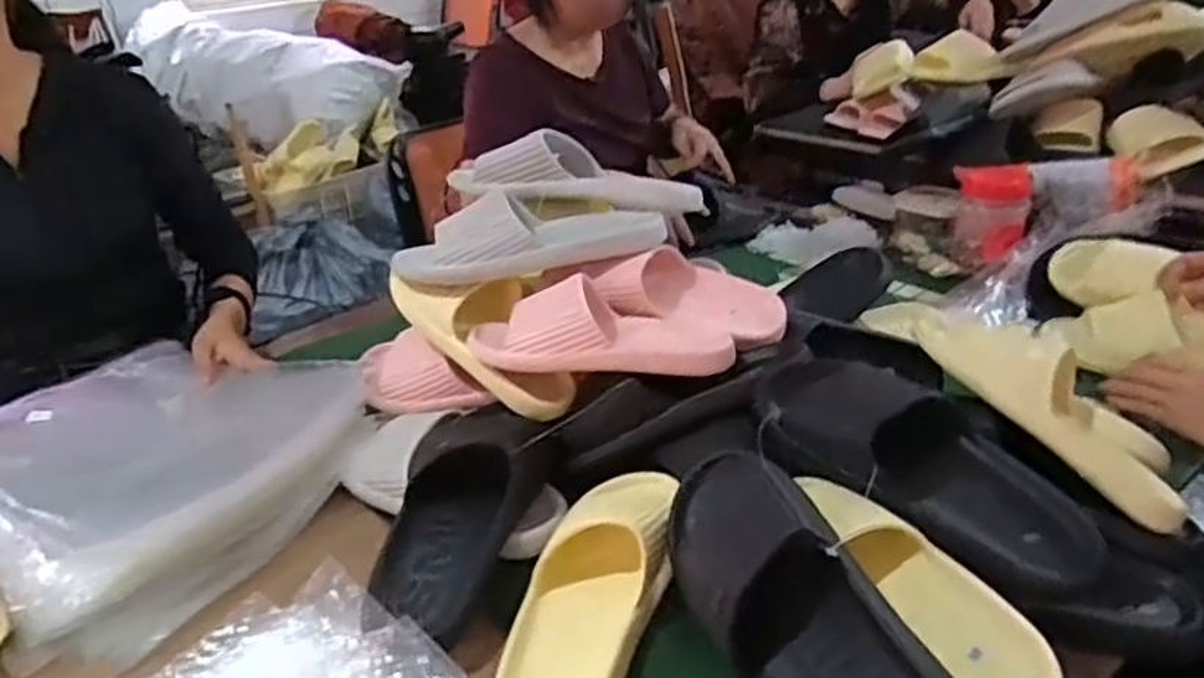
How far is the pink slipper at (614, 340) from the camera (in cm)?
79.8
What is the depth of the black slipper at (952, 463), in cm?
65.6
